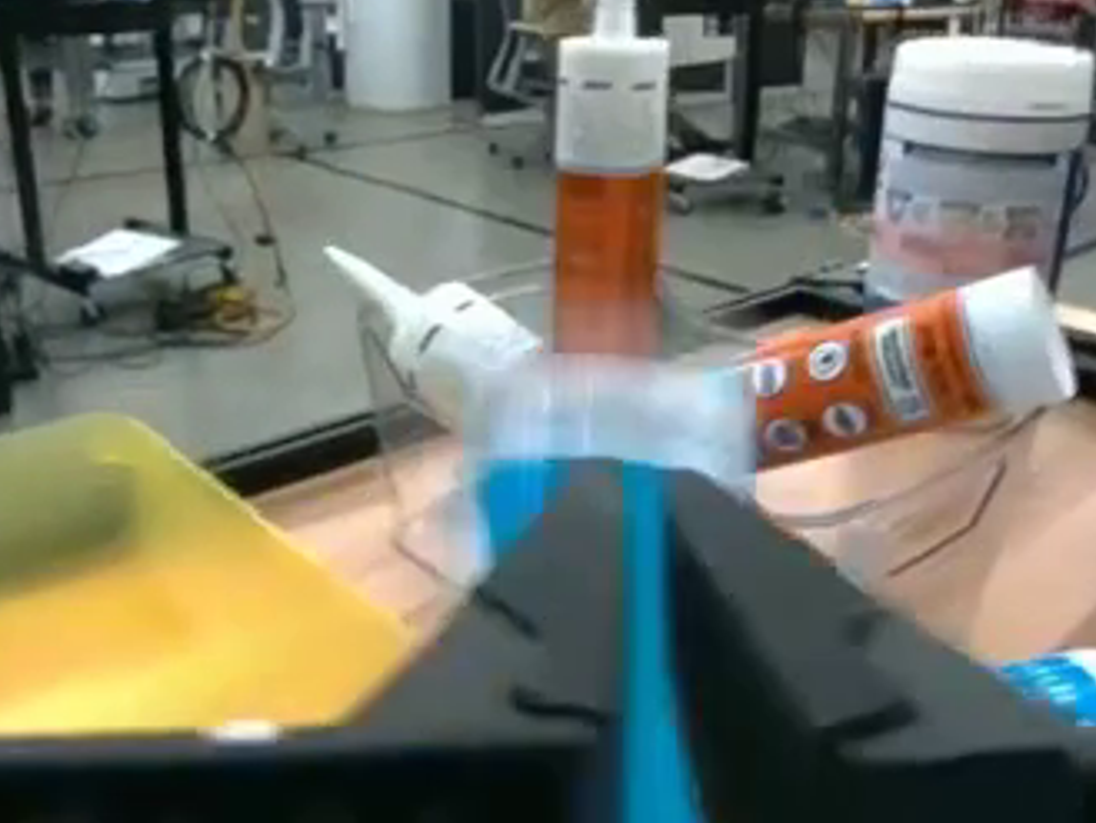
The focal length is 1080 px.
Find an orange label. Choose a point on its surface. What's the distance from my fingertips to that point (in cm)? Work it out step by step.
Where the fingertips would meet: at (652, 512), depth ≈ 11.0 cm
Orange label: at (604, 281), depth ≈ 49.1 cm
Forward = object depth - fingertip depth = 49.1 - 11.0 = 38.1 cm
Right of the fingertips ≈ 1.4 cm
Down from the fingertips ≈ -3.8 cm
Straight-line distance = √(forward² + right² + down²) = √(38.1² + 1.4² + (-3.8)²) = 38.3 cm
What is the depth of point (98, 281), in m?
3.136
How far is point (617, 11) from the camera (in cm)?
46.8
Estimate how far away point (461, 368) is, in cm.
43.9
